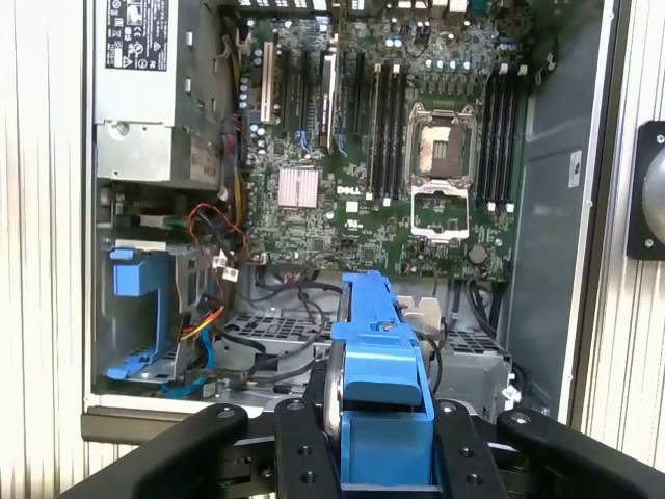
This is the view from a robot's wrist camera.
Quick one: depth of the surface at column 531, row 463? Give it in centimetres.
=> Approximately 9.5 centimetres
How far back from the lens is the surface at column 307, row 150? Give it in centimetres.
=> Approximately 46.2 centimetres
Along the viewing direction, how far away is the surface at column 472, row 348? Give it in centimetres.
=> Approximately 41.8 centimetres
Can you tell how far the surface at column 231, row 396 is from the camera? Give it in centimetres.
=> Approximately 36.8 centimetres
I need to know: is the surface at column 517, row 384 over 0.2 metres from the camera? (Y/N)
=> Y
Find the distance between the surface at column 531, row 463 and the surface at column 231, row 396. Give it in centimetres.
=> Approximately 31.8 centimetres
